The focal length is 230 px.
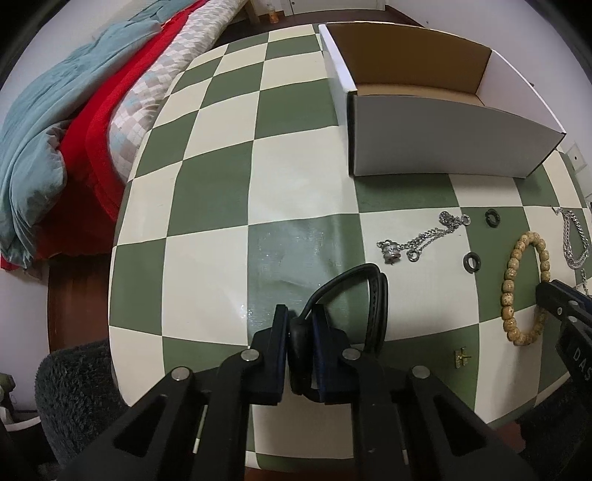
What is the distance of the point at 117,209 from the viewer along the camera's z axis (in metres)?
0.323

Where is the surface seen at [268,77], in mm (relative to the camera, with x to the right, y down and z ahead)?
(-34, -200, 204)

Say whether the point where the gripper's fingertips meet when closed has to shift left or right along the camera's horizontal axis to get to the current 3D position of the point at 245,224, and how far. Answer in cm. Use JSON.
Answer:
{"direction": "left", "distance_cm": 3.6}

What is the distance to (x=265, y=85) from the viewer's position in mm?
199

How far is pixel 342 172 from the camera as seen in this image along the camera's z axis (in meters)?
0.151

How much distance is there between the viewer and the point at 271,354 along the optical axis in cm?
7.8

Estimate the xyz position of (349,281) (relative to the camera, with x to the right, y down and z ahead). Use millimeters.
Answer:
(30, 18, 131)

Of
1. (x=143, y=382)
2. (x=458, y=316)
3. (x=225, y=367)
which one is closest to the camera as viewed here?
(x=225, y=367)

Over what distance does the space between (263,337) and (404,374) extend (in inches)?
2.29

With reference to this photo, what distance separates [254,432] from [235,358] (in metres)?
0.094

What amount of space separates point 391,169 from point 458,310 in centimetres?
10.4

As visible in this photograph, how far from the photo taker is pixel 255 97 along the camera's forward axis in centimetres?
19.5

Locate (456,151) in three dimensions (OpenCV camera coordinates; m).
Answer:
(0.103, -0.065, 0.111)

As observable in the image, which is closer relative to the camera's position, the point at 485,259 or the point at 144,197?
the point at 485,259

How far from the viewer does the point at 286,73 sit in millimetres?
200

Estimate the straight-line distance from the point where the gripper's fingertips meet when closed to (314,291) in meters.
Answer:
0.015

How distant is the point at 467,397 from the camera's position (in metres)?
0.094

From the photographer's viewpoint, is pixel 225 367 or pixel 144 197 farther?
pixel 144 197

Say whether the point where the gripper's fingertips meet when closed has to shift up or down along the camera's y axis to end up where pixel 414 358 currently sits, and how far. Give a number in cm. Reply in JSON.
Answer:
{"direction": "down", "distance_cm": 2.9}

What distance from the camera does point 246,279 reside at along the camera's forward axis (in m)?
0.144

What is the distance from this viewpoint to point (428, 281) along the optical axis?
0.122 metres

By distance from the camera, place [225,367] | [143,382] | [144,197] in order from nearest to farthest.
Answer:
[225,367] < [143,382] < [144,197]

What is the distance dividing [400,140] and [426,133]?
0.017 m

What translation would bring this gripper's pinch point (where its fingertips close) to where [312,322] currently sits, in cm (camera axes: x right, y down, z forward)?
(0.7, 0.0, -2.5)

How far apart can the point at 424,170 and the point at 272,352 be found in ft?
0.492

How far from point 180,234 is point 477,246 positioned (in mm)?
221

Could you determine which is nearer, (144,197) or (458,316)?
(458,316)
